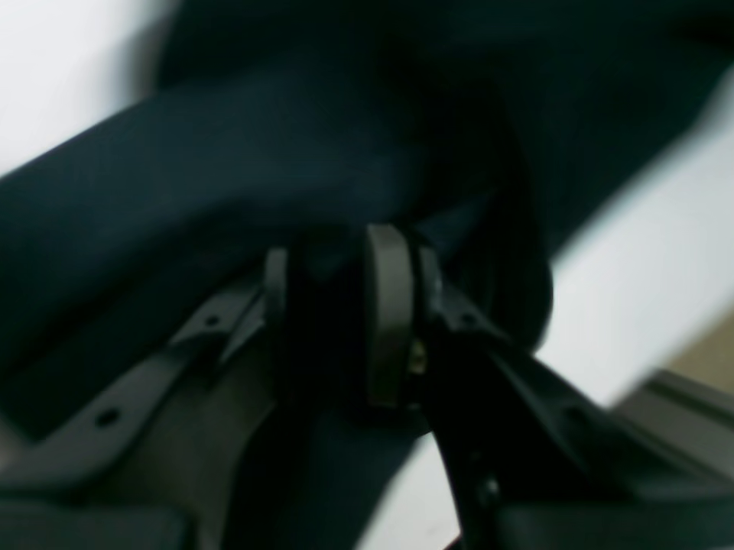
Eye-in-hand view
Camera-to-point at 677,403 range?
roughly 24.8 centimetres
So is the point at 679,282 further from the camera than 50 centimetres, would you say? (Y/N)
N
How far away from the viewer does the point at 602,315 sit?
roughly 20.2 centimetres
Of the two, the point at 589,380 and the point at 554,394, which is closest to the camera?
the point at 554,394
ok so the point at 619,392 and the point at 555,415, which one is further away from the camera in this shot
the point at 619,392
